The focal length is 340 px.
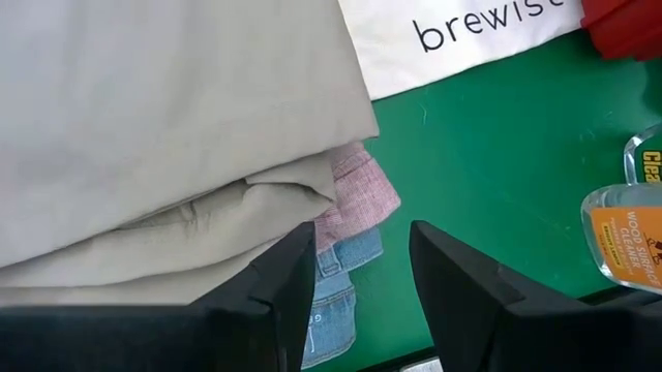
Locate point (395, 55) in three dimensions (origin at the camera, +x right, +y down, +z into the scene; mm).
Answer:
(56, -110, 280)

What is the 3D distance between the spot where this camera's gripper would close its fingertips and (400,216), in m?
0.170

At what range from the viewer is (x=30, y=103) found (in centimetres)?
22.7

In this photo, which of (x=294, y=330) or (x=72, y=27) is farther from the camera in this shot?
(x=72, y=27)

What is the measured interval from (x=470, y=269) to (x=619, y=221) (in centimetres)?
26.1

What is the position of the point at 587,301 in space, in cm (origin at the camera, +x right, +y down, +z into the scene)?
(21.7, 9.7, 27.9)

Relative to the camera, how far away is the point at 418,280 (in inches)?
3.87

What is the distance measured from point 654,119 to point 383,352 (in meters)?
0.318

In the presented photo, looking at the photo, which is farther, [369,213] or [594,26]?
[594,26]

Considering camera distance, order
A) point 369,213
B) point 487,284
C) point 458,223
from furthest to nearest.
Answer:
1. point 458,223
2. point 369,213
3. point 487,284

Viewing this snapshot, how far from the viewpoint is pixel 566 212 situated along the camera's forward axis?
0.935ft

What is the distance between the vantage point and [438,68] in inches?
11.12

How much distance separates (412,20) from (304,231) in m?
0.255

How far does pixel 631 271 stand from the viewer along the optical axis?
0.250 metres

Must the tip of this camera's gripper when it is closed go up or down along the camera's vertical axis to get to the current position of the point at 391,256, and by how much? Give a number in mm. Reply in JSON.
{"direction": "down", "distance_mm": 39}

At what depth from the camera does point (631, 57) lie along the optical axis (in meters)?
0.303

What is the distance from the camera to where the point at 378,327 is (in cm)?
26.4

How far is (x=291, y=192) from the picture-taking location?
0.631 ft

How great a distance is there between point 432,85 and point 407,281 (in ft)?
0.543

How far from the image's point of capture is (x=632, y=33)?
10.04 inches

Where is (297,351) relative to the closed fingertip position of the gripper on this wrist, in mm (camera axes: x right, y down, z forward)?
(-18, 22, -28)

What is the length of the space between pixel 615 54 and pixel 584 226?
146 millimetres

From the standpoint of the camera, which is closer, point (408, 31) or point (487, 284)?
point (487, 284)

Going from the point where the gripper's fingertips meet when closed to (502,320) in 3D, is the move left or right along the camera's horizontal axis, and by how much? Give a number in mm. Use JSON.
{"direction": "right", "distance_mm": 20}

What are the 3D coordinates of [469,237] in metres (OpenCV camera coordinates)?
(0.115, 0.042, 0.276)

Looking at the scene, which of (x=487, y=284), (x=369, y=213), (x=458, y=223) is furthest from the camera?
(x=458, y=223)
